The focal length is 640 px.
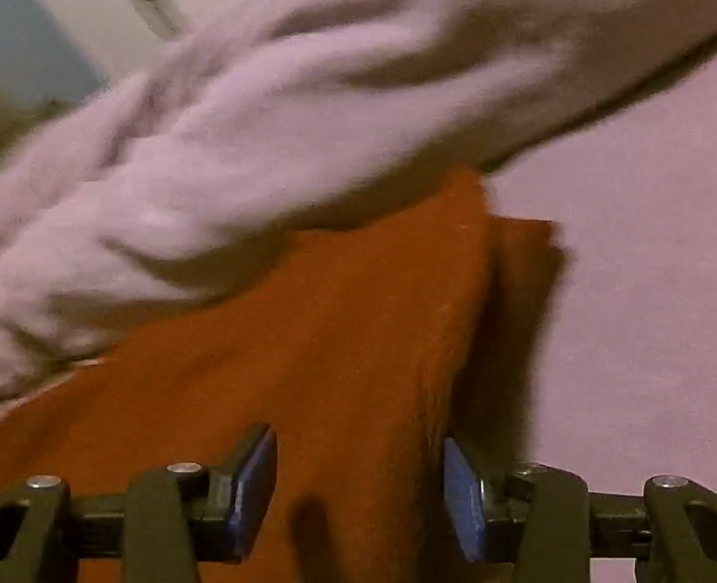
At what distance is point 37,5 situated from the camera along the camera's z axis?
7.254ft

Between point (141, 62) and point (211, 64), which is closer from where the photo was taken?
point (211, 64)

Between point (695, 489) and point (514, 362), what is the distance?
5.14 inches

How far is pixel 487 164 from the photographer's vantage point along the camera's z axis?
0.34m

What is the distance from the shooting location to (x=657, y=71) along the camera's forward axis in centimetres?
29.6

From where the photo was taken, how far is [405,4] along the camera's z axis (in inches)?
13.30

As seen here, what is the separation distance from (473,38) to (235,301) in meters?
0.21

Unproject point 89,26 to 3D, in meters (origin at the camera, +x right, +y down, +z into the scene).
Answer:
(-1.097, -1.080, 2.295)

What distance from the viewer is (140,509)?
8.2 centimetres

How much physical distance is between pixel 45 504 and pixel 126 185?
0.45 metres

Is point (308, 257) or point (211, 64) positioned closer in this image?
point (308, 257)

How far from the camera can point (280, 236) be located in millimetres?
392

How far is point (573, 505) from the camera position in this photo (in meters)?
0.09

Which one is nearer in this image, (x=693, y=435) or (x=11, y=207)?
(x=693, y=435)

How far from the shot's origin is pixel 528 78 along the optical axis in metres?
0.31

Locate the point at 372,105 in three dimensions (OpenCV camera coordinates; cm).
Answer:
(0.8, -10.7, 36.0)

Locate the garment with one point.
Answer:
[347,328]

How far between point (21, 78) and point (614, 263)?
2.44m
